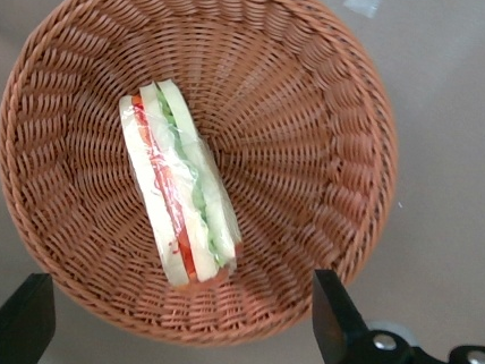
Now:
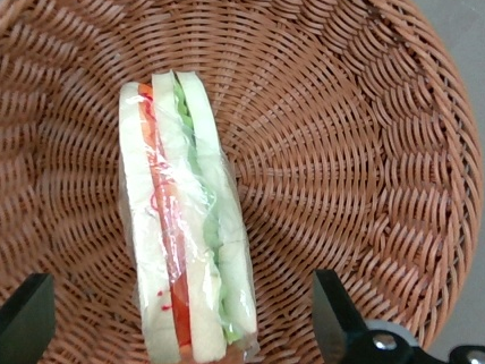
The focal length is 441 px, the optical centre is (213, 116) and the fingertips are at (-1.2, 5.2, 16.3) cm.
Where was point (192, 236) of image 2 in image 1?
[185, 202]
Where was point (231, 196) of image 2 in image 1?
[209, 170]
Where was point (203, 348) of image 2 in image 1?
[203, 272]
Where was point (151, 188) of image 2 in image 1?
[153, 175]
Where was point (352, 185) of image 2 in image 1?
[308, 138]
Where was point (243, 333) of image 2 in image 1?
[226, 259]
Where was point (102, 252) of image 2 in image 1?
[133, 221]
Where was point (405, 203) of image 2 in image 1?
[347, 145]
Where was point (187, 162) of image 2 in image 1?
[175, 151]
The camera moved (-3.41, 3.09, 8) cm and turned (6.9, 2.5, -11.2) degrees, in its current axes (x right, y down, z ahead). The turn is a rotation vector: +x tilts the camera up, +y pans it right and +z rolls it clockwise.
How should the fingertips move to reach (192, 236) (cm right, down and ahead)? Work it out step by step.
In image 1: (185, 202)
Lens distortion: small
Without the rotation = (185, 202) rotated by (-6.9, -2.5, 11.2) degrees = (142, 250)
Disparity in x = 142 - 192 = -50 px
Pixels from centre = 142 - 213 = -71 px
Depth = (focal length · move right - pixels from centre · move ahead) / disparity = (441 · (-3.41) - (-71) · 8) / (-50) = (-1503.81 - (-568)) / (-50) = -935.81 / (-50) = 18.7 cm
Right of the camera = (x - centre x) · depth / focal length = (192 - 213) · 18.7 / 441 = -0.9 cm
Down from the camera = (y - centre y) · depth / focal length = (236 - 116) · 18.7 / 441 = 5.1 cm
From the fingertips = (right, down, depth) - fingertips = (-0.9, 5.1, 18.7) - (-1.2, 5.2, 16.3) = (0.3, -0.1, 2.4) cm
Is that point where the fingertips would close? no
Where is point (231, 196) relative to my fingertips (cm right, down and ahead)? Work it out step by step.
In image 1: (209, 170)
Lens distortion: small
Without the rotation = (209, 170) rotated by (-6.9, -2.5, 11.2) degrees = (174, 221)
Disparity in x = 174 - 231 = -57 px
Pixels from centre = 174 - 213 = -39 px
Depth = (focal length · move right - pixels from centre · move ahead) / disparity = (441 · (-3.41) - (-39) · 8) / (-57) = (-1503.81 - (-312)) / (-57) = -1191.81 / (-57) = 20.9 cm
Right of the camera = (x - centre x) · depth / focal length = (231 - 213) · 20.9 / 441 = 0.9 cm
Down from the camera = (y - centre y) · depth / focal length = (196 - 116) · 20.9 / 441 = 3.8 cm
From the fingertips = (right, down, depth) - fingertips = (0.9, 3.8, 20.9) - (-1.2, 5.2, 16.3) = (2.1, -1.4, 4.6) cm
Is that point where the fingertips would close? no
